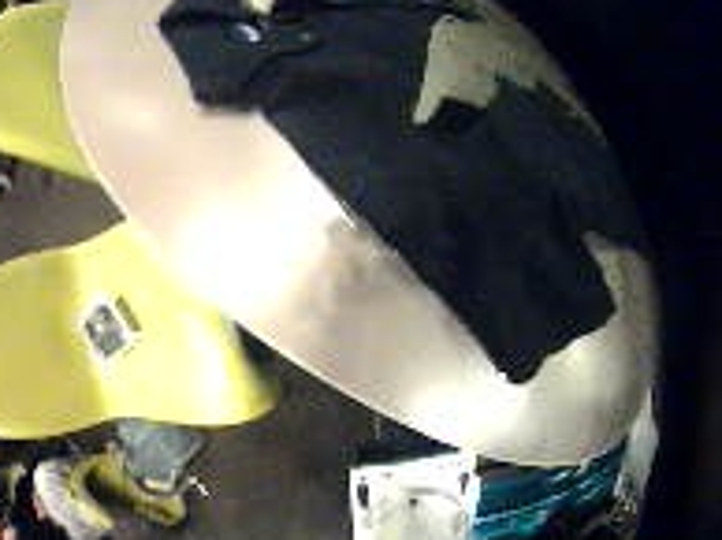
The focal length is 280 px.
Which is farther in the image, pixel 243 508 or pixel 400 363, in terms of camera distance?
pixel 243 508

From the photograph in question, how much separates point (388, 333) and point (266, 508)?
1262 millimetres

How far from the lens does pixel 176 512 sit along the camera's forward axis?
0.827m

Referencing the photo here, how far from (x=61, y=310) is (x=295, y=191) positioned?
0.690m

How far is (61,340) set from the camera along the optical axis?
0.392 m

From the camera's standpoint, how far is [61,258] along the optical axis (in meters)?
0.410

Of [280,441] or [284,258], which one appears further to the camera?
[280,441]

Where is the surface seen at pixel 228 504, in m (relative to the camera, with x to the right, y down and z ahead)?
(-0.463, 1.065, 0.912)

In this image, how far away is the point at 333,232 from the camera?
0.202 m

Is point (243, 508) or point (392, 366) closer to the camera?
point (392, 366)

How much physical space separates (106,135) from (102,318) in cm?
50.6

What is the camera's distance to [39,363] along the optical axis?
0.309m

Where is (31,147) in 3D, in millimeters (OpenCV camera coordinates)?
(-413, -252, 228)

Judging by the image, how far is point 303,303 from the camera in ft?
0.650

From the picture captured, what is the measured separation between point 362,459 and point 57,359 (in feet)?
2.330

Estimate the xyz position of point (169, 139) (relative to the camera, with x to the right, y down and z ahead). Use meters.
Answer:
(-0.133, -0.120, 0.197)

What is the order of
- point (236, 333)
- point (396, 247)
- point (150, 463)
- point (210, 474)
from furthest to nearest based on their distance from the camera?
point (210, 474), point (150, 463), point (236, 333), point (396, 247)

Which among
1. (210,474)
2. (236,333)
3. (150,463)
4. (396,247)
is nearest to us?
(396,247)

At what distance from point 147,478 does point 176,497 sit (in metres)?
0.205

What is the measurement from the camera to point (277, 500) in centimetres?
94.2

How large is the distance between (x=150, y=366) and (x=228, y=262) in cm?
51.1

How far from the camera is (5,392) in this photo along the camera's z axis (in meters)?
0.199

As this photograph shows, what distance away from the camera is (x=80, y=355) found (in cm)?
43.0
